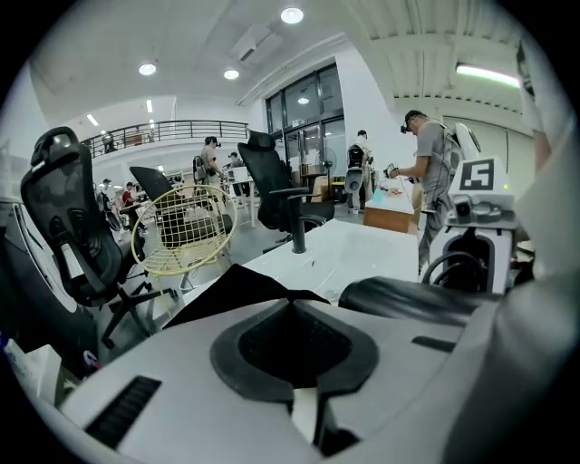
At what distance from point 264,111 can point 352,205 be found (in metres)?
5.494

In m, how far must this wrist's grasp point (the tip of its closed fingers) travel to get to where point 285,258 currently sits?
0.310

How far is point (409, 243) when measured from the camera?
1.435 ft

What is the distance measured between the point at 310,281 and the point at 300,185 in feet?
16.335

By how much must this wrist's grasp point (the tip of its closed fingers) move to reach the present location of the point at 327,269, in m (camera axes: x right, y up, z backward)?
(0.132, -0.086, -0.378)

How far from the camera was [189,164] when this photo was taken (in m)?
4.245

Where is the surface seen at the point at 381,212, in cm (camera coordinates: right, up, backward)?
(76.5, 16.4, -102.0)

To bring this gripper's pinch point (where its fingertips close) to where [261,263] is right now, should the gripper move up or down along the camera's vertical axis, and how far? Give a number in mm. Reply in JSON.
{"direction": "down", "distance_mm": 39}

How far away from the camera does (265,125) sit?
496.1 centimetres

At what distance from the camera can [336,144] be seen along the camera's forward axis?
12.157 ft

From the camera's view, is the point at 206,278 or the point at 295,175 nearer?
the point at 206,278

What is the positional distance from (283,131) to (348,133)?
2.796 metres

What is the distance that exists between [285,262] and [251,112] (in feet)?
23.868

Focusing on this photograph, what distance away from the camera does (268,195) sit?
991mm

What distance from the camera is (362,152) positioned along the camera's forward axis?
2058mm

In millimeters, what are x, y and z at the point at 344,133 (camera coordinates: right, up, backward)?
(1647, 2952, -3427)

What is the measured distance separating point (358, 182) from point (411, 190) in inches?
56.39

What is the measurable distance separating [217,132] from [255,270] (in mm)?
6530

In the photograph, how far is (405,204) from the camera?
1.093 m

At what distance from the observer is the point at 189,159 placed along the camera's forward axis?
13.663 feet

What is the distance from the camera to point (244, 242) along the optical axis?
1.750m

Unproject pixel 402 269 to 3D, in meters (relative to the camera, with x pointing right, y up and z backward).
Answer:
(0.336, -0.112, -0.332)

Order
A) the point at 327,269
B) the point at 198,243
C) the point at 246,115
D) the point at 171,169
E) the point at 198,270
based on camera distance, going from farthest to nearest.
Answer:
the point at 246,115
the point at 171,169
the point at 198,270
the point at 198,243
the point at 327,269

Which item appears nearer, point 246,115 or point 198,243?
point 198,243

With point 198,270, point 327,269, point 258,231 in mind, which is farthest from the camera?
point 258,231

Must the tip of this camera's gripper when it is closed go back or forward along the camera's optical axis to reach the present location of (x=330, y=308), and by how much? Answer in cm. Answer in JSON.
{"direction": "back", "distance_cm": 3.1}

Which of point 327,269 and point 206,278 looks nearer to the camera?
point 327,269
